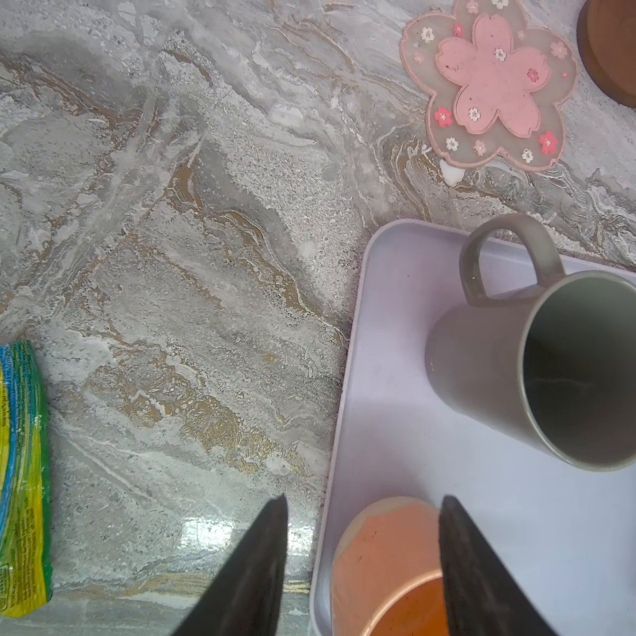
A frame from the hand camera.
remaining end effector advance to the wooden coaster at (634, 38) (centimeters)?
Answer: 31.3 centimeters from the fingertips.
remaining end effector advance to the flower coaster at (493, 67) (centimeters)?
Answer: 28.2 centimeters from the fingertips.
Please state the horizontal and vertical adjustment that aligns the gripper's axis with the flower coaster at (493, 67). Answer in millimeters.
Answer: The gripper should go 110 millimeters right and 125 millimeters up.
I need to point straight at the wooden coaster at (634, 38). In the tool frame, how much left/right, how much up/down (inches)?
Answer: The alignment correction needed for the wooden coaster at (634, 38) in the end effector's frame is 9.5 inches right and 5.8 inches up.
